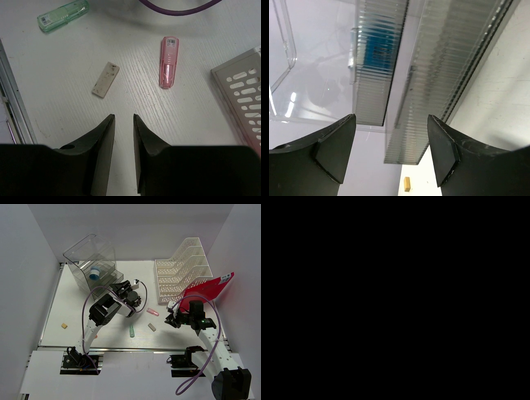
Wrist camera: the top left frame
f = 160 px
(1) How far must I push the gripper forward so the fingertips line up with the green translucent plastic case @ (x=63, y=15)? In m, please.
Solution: Looks like 0.181 meters.
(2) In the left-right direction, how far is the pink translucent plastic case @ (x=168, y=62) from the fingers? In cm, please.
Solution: For the pink translucent plastic case @ (x=168, y=62): 6.6 centimeters right.
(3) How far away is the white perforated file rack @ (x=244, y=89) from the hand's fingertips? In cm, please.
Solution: roughly 18.4 centimeters
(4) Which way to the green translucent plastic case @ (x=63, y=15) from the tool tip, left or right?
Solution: That's left.
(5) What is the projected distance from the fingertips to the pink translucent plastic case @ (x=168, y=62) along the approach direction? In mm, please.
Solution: 126 millimeters or so.
